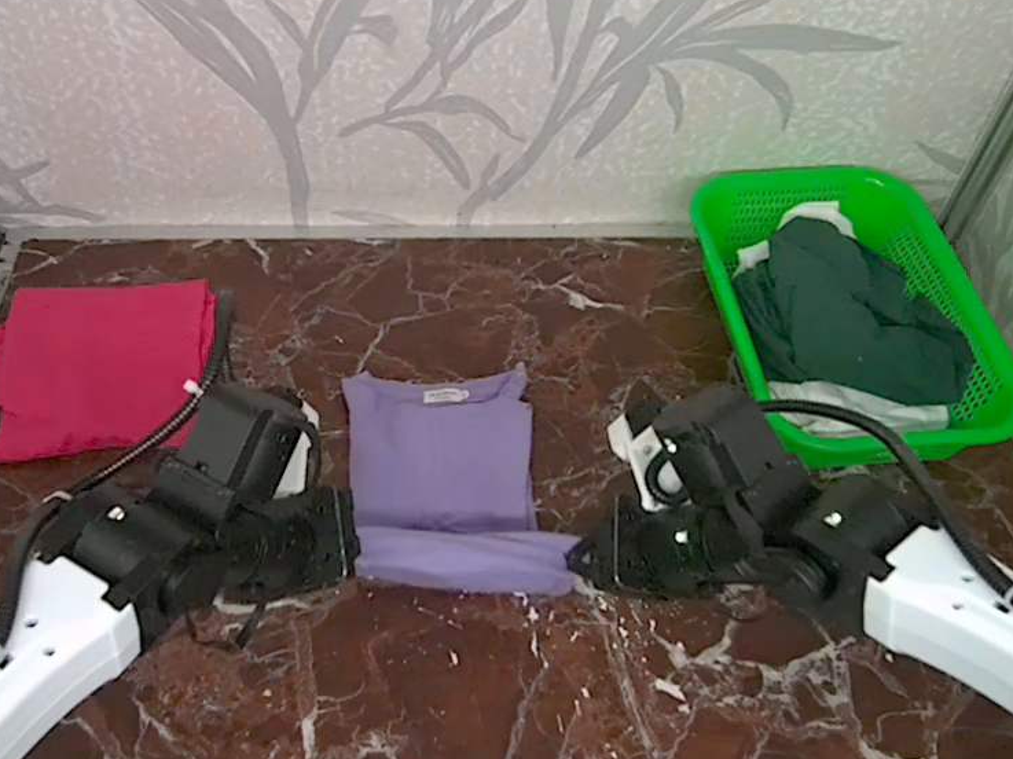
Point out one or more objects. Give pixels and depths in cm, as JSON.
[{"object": "green plastic basket", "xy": [998, 410], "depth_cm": 100.2}, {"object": "dark green t-shirt", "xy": [822, 296], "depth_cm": 102.4}]
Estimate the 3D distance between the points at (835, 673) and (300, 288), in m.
0.69
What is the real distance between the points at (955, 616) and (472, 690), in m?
0.47
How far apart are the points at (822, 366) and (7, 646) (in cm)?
82.0
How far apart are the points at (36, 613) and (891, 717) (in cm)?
73.0
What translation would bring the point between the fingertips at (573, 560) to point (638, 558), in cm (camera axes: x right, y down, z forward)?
3.2, -2.3, -9.6
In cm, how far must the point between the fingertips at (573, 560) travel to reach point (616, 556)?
10.9
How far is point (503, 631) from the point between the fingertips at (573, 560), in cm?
15.1
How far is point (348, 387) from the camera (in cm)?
107.0
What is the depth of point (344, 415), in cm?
104.7
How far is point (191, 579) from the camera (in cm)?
54.9
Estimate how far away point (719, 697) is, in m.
0.88
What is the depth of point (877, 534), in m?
0.57
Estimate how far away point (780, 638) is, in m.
0.91
